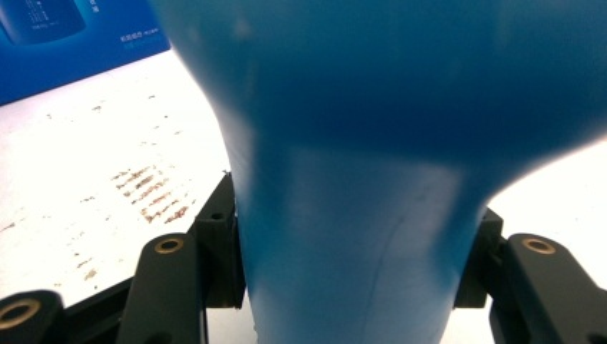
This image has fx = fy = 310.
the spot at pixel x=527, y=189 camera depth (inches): 8
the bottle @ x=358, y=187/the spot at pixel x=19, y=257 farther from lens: spot at pixel x=19, y=257
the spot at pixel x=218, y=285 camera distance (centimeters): 8
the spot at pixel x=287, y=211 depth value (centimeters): 6
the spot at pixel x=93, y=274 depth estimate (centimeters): 17
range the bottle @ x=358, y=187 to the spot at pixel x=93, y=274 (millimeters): 176
